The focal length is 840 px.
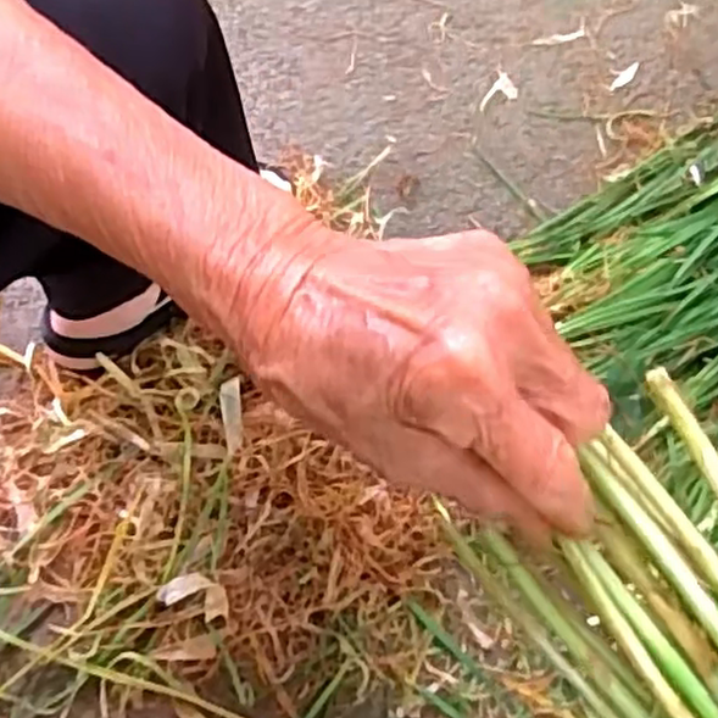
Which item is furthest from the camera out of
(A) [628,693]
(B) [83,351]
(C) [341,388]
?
(B) [83,351]

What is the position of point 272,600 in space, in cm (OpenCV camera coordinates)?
(-6.5, 17.6, 66.5)

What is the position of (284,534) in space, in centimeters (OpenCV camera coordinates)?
(-5.6, 12.8, 66.2)

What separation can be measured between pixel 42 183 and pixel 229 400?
428 mm

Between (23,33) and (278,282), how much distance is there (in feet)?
0.376

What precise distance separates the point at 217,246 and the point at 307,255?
26 millimetres

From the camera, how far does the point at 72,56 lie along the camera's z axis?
0.259 m

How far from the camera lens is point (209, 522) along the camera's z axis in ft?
2.152

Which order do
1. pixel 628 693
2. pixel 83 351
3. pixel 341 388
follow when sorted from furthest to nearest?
pixel 83 351 → pixel 628 693 → pixel 341 388

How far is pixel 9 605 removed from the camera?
26.03 inches

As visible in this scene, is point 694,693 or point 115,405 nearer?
point 694,693

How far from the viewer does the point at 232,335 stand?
24.3 cm

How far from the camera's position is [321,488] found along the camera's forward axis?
2.208 ft

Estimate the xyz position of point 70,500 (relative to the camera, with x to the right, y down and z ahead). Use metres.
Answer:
(-0.220, 0.103, 0.668)

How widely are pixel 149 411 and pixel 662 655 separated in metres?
0.490

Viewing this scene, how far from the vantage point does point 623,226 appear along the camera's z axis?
732mm

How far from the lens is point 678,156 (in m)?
0.753

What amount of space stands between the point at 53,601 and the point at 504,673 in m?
0.345

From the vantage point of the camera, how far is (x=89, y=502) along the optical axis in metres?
0.667

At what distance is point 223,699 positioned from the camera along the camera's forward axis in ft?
2.164

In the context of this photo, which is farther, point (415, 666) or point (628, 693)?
point (415, 666)

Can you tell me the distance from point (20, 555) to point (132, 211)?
49.9cm

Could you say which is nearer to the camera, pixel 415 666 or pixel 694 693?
pixel 694 693
